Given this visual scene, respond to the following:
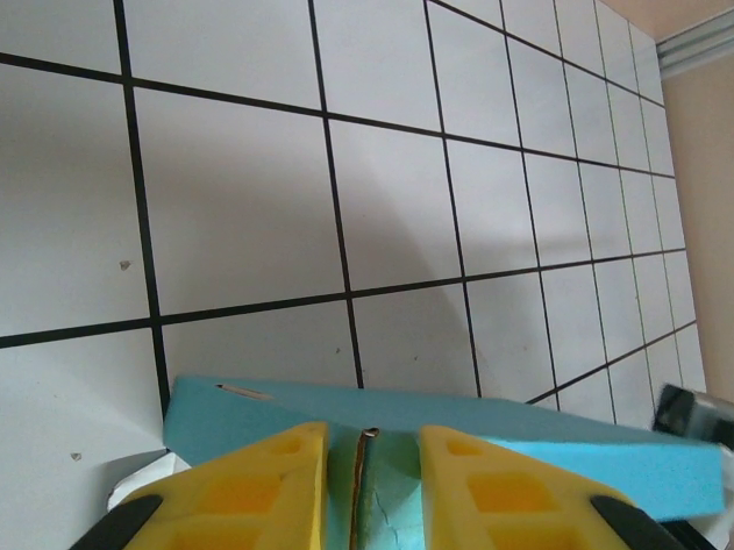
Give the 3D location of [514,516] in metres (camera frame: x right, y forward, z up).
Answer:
(0.019, 0.059, -0.031)

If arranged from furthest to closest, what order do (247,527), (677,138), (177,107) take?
(677,138) > (177,107) > (247,527)

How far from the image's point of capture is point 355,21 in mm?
275

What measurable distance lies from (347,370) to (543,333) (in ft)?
0.660

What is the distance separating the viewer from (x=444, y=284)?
30.1 cm

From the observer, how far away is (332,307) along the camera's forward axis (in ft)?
0.795

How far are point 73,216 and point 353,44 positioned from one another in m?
0.183

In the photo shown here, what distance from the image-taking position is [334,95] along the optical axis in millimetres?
258

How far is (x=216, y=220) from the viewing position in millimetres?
207

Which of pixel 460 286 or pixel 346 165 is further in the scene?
pixel 460 286

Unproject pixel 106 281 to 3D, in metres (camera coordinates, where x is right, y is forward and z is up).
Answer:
(-0.100, 0.176, -0.003)

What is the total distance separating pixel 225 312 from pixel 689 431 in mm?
255

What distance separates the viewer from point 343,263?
250 millimetres

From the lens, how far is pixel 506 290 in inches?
13.60

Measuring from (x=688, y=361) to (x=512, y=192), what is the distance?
1.362 ft

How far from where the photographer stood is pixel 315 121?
24.9cm

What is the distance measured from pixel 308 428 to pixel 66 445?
0.126 meters

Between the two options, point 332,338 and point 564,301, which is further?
point 564,301

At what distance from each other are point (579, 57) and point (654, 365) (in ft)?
1.139

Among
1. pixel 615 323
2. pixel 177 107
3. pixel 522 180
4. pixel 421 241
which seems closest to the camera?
pixel 177 107

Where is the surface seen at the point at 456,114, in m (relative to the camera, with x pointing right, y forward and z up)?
(0.064, 0.329, 0.115)

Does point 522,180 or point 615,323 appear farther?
point 615,323

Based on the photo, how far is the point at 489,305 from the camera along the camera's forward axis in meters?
0.329
